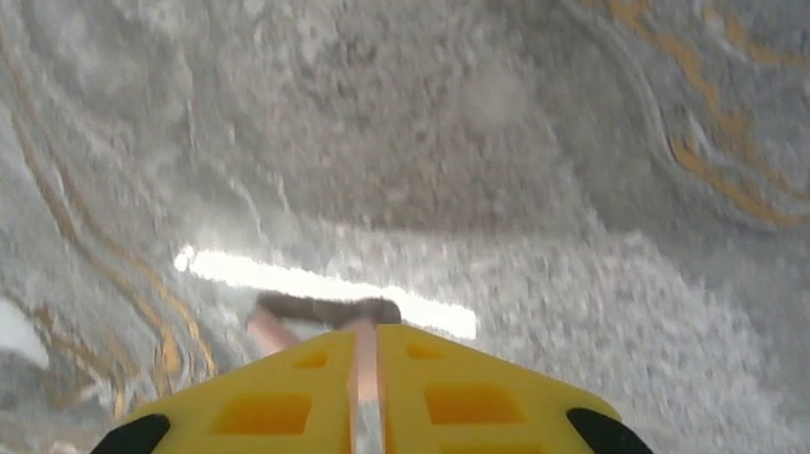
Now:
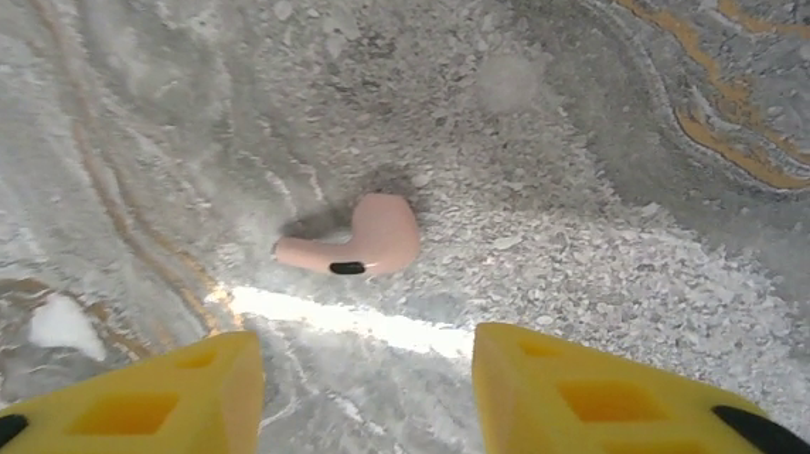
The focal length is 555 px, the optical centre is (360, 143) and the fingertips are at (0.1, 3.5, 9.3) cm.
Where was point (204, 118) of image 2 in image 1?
[162, 118]
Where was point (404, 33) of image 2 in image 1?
[387, 39]
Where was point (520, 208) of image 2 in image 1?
[499, 230]
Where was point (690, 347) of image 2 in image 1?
[661, 375]
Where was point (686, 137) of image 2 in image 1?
[677, 167]
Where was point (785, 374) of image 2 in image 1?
[752, 404]
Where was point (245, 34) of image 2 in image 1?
[211, 29]
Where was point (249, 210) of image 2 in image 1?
[210, 218]
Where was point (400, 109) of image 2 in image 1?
[378, 121]
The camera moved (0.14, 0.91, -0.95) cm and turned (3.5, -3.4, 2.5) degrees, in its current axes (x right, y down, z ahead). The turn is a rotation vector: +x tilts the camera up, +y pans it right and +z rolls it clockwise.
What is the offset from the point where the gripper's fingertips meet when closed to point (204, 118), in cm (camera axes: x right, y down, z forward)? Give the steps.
Match in image 1: (162, 118)
Lens distortion: small
Corrected for the turn = (162, 118) rotated by (-3.5, 3.4, -2.5) degrees = (198, 160)
Disparity in y = 160 - 118 = 42 px
Pixels from centre = 160 - 143 = 17 px
Depth = (focal length · move down - pixels from centre · move ahead) / disparity = (555 · 0.91 - 17 · (-0.95)) / 42 = (505.05 - (-16.15)) / 42 = 521.2 / 42 = 12.4 cm
Right of the camera = (x - centre x) · depth / focal length = (204 - 360) · 12.4 / 555 = -3.5 cm
Down from the camera = (y - centre y) · depth / focal length = (118 - 143) · 12.4 / 555 = -0.6 cm
Offset = (right, down, depth) - fingertips = (-3.5, -0.6, 12.4) - (0.1, 3.5, 9.3) = (-3.6, -4.1, 3.1) cm
Is that point where the fingertips would close? no
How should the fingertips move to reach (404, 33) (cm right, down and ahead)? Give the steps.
Match in image 1: (387, 39)
Lens distortion: small
Corrected for the turn = (387, 39) rotated by (-3.5, 3.4, -2.5) degrees = (416, 72)
Disparity in y = 72 - 33 = 39 px
Pixels from centre = 72 - 143 = -71 px
Depth = (focal length · move down - pixels from centre · move ahead) / disparity = (555 · 0.91 - (-71) · (-0.95)) / 39 = (505.05 - 67.45) / 39 = 437.6 / 39 = 11.2 cm
Right of the camera = (x - centre x) · depth / focal length = (404 - 360) · 11.2 / 555 = 0.9 cm
Down from the camera = (y - centre y) · depth / focal length = (33 - 143) · 11.2 / 555 = -2.2 cm
Offset = (right, down, depth) - fingertips = (0.9, -2.2, 11.2) - (0.1, 3.5, 9.3) = (0.8, -5.7, 1.9) cm
Is that point where the fingertips would close? no
